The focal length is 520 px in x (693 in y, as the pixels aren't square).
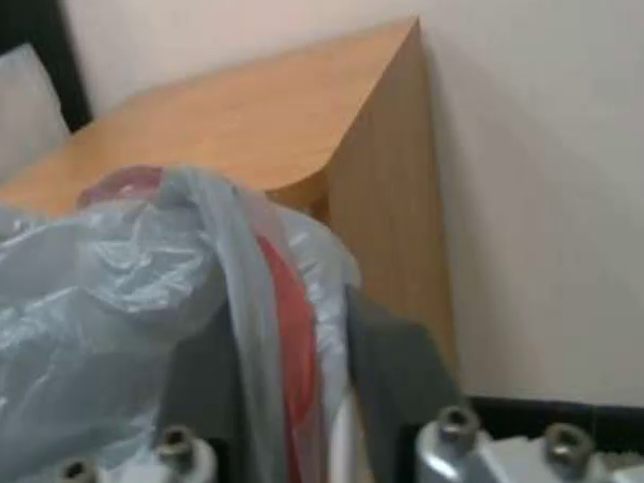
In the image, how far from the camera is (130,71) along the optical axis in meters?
0.714

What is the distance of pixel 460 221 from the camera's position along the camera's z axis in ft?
2.127

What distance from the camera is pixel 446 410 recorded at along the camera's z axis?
3.43 inches

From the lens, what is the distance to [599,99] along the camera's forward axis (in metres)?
0.559

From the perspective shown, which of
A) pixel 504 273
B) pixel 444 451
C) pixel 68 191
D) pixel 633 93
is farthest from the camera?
pixel 504 273

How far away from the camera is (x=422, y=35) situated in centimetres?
58.9

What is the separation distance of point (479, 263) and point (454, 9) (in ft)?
0.744

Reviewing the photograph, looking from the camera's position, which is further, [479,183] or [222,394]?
[479,183]

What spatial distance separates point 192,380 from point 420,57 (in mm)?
521

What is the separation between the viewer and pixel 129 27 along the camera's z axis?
691mm

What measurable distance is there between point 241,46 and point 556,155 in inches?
14.61

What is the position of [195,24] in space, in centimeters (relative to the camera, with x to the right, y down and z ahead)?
(-16.3, -20.8, 66.1)

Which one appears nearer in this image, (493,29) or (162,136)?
(162,136)

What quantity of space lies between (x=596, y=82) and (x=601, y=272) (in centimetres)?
16.2

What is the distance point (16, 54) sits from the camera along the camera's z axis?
653 millimetres

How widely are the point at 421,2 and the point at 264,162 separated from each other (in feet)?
1.044

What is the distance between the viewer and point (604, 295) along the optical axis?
2.055 feet

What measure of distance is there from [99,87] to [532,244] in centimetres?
60.1

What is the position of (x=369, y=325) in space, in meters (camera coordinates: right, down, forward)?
(0.010, 0.014, 0.116)

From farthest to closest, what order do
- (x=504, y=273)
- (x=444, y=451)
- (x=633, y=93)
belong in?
(x=504, y=273), (x=633, y=93), (x=444, y=451)

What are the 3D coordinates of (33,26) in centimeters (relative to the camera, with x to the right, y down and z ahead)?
(-39.5, -22.3, 68.0)

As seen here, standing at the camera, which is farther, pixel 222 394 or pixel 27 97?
pixel 27 97

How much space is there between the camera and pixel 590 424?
679 mm
